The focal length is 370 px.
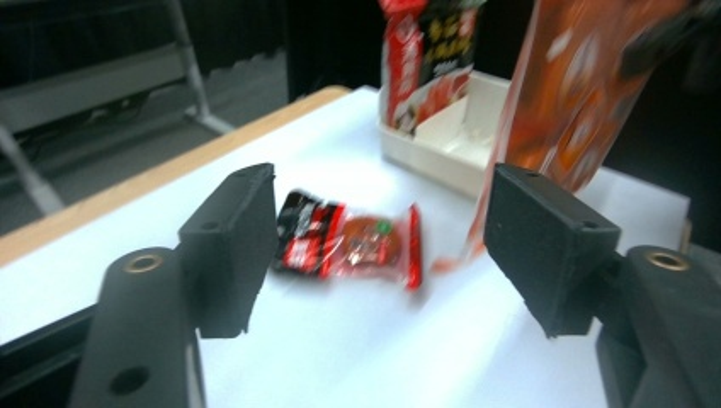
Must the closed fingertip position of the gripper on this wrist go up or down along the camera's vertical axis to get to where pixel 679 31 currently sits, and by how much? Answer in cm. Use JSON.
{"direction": "up", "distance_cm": 9.5}

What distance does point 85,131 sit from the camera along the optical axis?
5.943 ft

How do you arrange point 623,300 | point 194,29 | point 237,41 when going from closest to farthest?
point 623,300
point 194,29
point 237,41

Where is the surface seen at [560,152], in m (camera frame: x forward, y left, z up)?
(0.215, -0.117, 0.031)

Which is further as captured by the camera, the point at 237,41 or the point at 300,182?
the point at 237,41

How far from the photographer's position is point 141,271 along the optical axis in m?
0.068

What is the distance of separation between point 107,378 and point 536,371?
0.312 m

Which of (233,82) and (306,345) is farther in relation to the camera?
(233,82)

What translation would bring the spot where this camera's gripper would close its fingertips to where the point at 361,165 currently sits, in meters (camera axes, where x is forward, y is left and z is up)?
(0.385, 0.004, 0.047)

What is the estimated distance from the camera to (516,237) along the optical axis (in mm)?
90

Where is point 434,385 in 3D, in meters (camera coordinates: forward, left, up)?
(0.277, -0.056, -0.136)

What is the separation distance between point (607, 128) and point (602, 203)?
24.2 cm

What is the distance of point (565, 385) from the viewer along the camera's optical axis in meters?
0.279

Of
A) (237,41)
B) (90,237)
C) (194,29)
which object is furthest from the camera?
(237,41)

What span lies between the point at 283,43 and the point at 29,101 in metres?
1.718

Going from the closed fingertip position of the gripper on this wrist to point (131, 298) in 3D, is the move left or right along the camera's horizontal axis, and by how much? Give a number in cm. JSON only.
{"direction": "left", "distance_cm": 4.2}

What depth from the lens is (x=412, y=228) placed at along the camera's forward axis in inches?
14.97

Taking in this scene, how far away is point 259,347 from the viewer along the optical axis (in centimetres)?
29.5

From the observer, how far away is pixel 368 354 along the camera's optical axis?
29.4cm

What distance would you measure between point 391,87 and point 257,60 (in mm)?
2477

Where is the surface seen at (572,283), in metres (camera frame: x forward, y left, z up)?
(0.074, -0.043, -0.016)

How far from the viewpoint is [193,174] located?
0.470 meters

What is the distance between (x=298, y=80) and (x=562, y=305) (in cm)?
164.7

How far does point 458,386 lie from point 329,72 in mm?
1537

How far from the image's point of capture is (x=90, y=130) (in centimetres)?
183.1

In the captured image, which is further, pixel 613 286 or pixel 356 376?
pixel 356 376

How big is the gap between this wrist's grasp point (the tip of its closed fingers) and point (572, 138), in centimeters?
16.5
